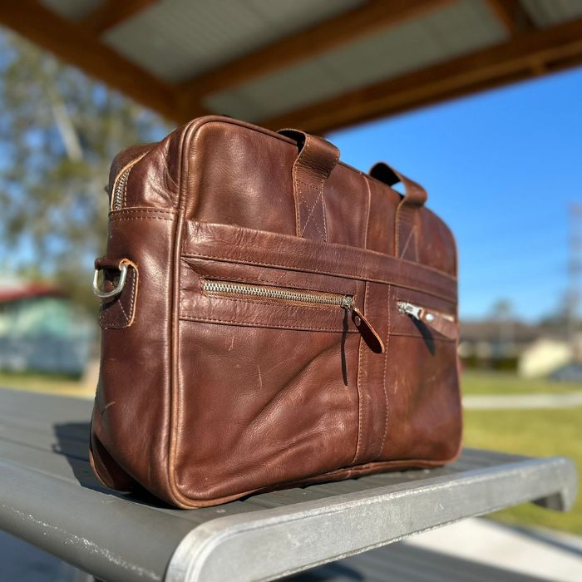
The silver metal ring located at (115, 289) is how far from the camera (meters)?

0.817 metres

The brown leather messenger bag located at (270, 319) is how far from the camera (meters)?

0.856 metres

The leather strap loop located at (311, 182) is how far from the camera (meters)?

0.905 metres

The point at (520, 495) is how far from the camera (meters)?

1.050 metres

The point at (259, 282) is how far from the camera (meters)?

0.853 metres

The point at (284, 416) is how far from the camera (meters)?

0.863 metres

